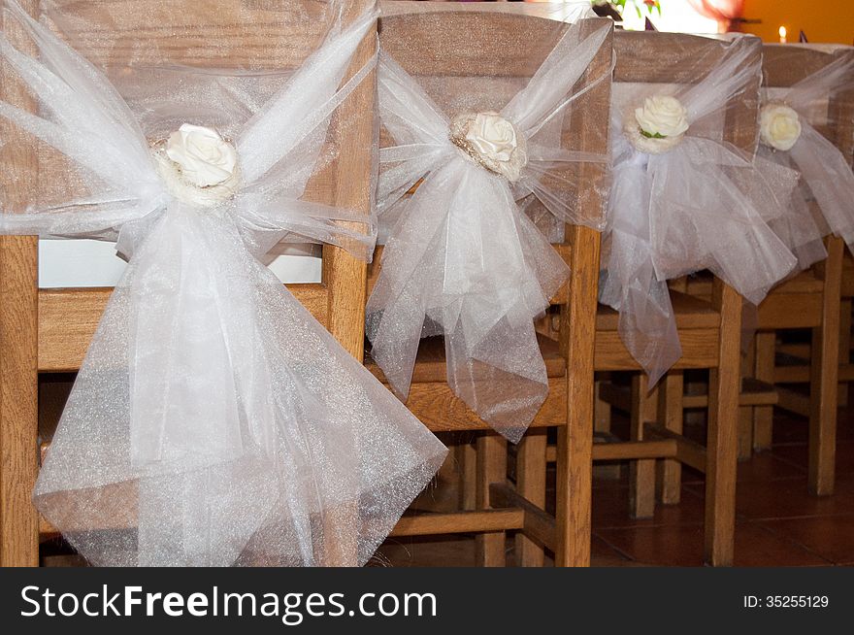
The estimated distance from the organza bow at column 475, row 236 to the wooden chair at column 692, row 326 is 0.6 metres.
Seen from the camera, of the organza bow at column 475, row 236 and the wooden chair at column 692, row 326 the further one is the wooden chair.
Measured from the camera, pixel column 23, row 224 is 2.1 metres away.
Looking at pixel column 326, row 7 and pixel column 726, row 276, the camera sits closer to pixel column 326, row 7.
